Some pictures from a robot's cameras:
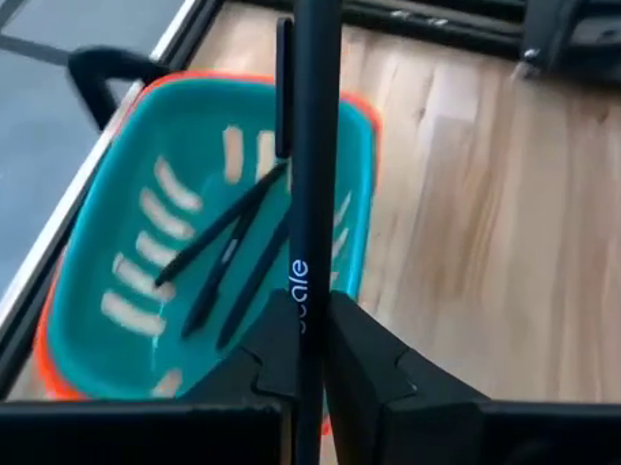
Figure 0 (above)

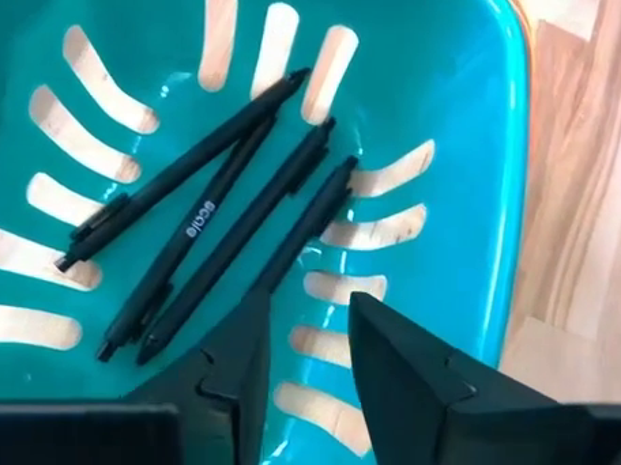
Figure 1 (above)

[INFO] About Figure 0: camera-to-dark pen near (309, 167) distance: 91 millimetres
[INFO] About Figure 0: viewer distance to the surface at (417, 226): 365 millimetres
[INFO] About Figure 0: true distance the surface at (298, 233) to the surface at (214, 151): 273 millimetres
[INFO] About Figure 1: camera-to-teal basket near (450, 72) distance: 155 millimetres
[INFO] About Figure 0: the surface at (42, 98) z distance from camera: 1516 millimetres
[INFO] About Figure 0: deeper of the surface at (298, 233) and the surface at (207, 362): The surface at (207, 362)
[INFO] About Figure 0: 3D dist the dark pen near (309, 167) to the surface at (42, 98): 1784 millimetres
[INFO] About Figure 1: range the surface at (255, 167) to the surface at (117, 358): 108 millimetres
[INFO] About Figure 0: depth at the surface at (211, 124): 328 millimetres
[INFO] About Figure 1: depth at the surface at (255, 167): 217 millimetres
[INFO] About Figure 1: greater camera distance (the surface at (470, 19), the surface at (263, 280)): The surface at (263, 280)
